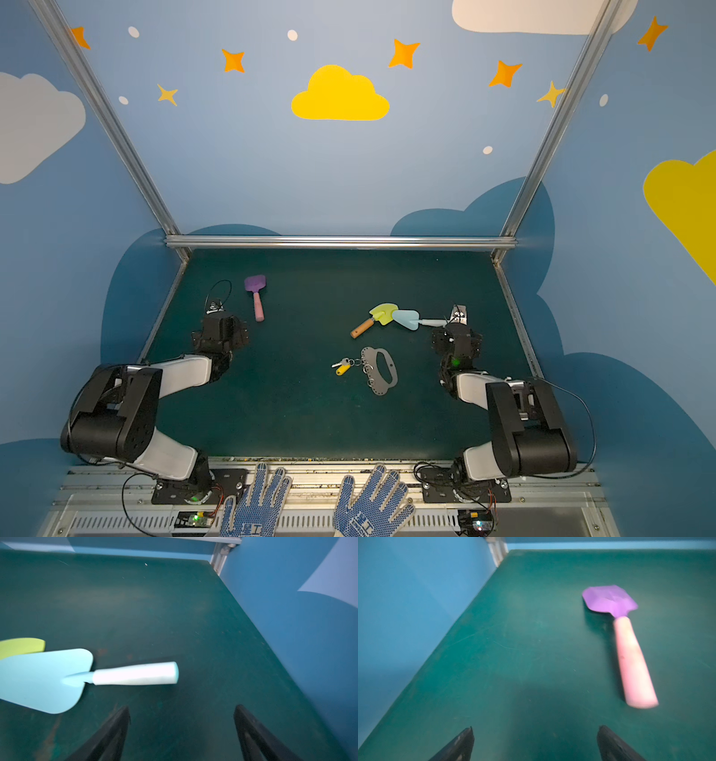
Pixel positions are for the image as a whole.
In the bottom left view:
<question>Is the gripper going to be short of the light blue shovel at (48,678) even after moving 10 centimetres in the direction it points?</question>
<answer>Nope</answer>
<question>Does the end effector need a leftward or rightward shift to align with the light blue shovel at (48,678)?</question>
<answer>The light blue shovel at (48,678) is positioned to the gripper's left.</answer>
